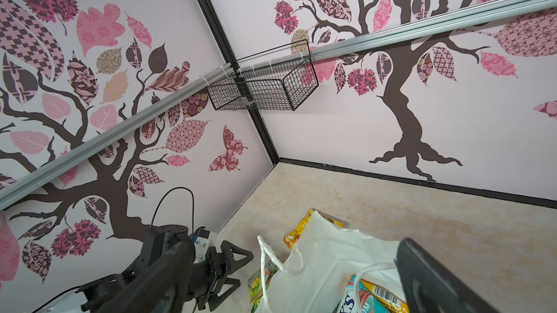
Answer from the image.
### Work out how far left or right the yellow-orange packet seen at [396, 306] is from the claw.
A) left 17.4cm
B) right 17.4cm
B)

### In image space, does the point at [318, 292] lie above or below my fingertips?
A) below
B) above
A)

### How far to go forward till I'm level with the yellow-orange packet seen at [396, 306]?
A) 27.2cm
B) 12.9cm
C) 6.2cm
B)

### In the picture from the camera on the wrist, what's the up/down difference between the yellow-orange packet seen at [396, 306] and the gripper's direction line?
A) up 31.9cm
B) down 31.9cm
B)

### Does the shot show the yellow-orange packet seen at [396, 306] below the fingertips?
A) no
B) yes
B)

